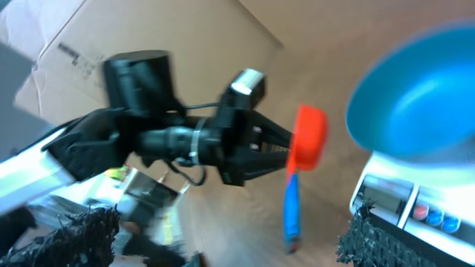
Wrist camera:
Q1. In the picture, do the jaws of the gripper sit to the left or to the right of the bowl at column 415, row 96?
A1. Left.

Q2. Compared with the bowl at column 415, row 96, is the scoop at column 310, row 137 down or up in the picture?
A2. Down.

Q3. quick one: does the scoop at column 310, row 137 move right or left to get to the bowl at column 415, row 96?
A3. Right.

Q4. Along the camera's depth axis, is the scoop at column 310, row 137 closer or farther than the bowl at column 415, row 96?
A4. Closer.

